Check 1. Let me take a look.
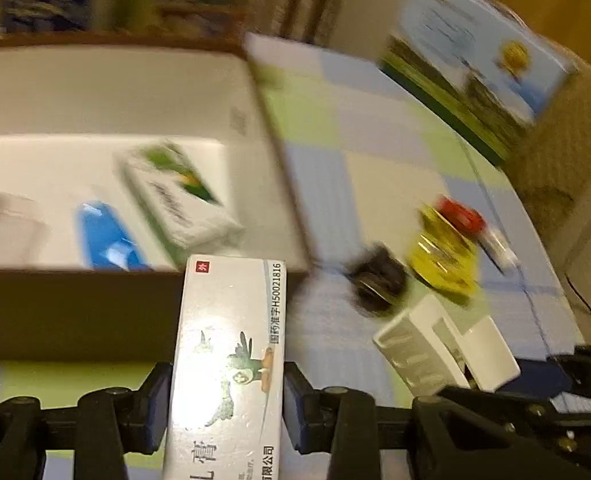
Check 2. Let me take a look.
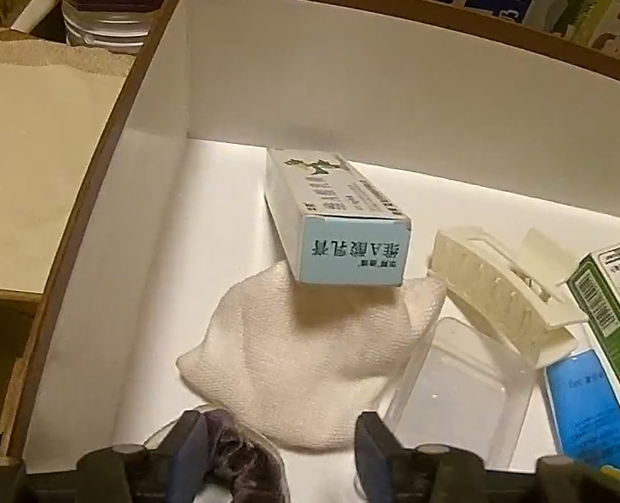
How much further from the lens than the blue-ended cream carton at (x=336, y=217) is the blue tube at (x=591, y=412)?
about 58 mm

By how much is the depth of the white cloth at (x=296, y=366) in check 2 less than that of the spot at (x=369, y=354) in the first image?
112 mm

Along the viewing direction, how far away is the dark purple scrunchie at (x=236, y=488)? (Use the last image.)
about 195 mm

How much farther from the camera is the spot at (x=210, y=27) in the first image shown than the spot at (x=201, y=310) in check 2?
156 mm

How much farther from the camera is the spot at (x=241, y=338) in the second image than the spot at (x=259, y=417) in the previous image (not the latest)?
105 mm

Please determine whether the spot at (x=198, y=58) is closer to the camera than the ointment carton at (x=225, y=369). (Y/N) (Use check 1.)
N

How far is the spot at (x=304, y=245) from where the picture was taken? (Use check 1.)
about 233 mm

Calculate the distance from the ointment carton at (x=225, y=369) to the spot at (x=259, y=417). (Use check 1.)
about 19 mm

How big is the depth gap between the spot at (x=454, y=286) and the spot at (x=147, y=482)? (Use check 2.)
about 189 mm

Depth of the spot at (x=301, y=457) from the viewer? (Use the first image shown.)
about 263 mm

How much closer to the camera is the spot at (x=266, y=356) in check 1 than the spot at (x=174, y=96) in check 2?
124 mm

